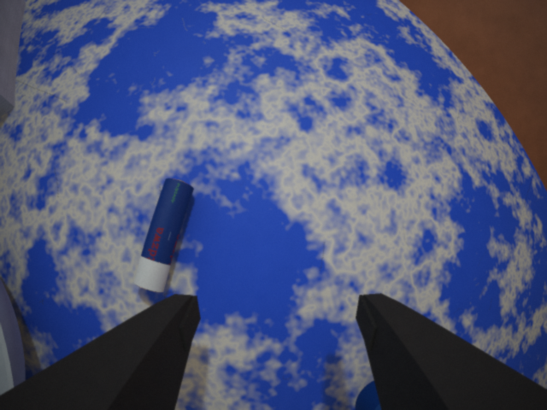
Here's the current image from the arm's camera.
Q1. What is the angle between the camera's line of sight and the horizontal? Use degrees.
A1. 76

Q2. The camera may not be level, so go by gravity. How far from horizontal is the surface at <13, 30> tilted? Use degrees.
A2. 90

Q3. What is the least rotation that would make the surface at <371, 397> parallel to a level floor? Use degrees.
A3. 87

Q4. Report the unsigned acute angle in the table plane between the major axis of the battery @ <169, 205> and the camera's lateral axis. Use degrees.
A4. 75

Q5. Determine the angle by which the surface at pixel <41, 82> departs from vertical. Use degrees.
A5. 90

